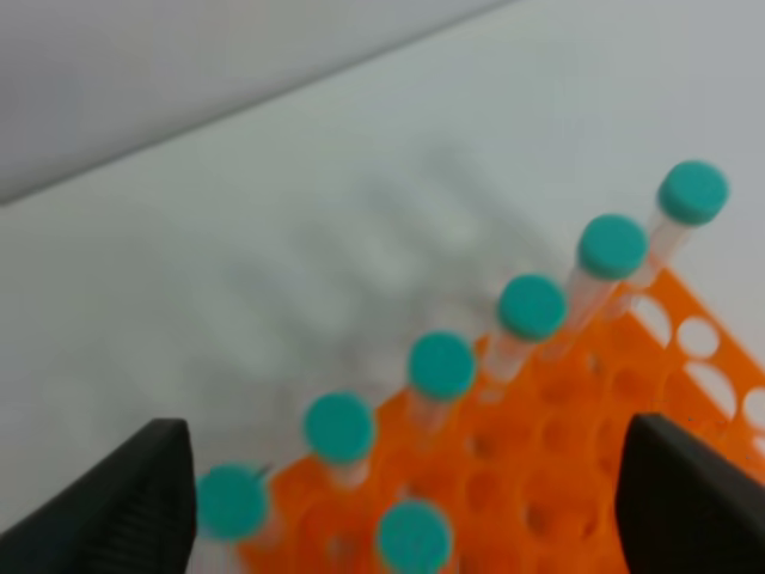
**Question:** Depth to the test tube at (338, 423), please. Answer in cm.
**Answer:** The camera is 21.7 cm from the test tube at (338, 423).

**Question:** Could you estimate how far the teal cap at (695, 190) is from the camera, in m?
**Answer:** 0.255 m or so.

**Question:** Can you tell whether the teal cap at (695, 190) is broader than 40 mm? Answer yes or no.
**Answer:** no

